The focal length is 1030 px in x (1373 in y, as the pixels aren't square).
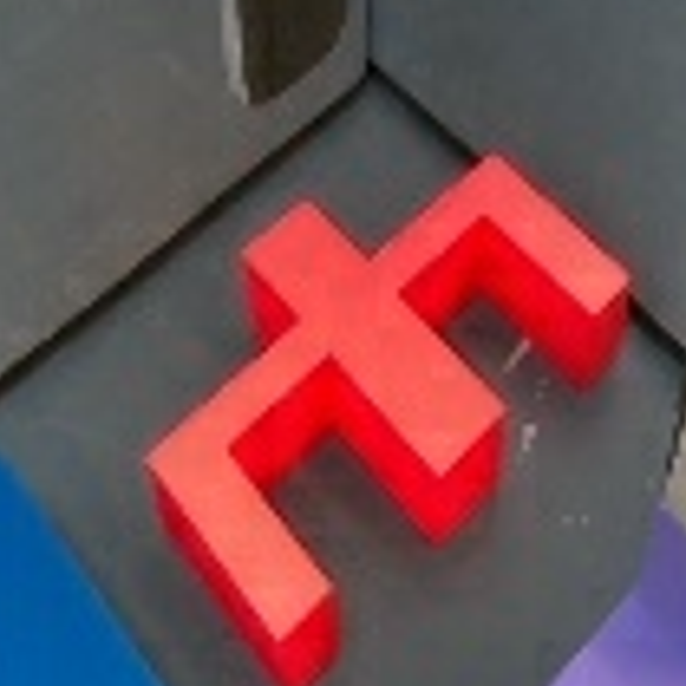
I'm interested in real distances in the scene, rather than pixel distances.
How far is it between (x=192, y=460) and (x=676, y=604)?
15.3 cm

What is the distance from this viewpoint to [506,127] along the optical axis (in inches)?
16.19

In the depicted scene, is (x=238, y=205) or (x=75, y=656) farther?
(x=238, y=205)

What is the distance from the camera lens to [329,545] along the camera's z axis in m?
0.338

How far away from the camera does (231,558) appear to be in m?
0.302

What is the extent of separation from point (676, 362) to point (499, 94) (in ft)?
0.357

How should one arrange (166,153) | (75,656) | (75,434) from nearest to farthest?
(75,656)
(75,434)
(166,153)

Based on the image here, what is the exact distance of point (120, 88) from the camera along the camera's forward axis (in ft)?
1.293

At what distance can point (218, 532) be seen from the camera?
0.308 m

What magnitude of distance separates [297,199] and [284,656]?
0.551 ft

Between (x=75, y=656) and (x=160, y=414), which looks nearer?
(x=75, y=656)

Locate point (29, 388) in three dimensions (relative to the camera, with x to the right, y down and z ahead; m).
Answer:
(-0.113, 0.013, 0.378)

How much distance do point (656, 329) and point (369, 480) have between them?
11.8 cm

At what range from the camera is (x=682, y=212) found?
0.366 metres

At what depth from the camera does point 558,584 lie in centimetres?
32.5

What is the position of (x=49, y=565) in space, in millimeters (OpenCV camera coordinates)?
(-84, 48, 297)

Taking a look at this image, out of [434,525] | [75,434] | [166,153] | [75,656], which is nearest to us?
[75,656]

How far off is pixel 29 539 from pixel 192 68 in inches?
6.51

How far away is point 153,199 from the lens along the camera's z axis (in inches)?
15.78

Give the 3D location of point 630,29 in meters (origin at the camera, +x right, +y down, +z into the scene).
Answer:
(0.107, -0.087, 0.382)

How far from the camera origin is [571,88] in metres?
0.394

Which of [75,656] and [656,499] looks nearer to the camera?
[75,656]

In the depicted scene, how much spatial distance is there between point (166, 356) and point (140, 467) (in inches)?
1.50
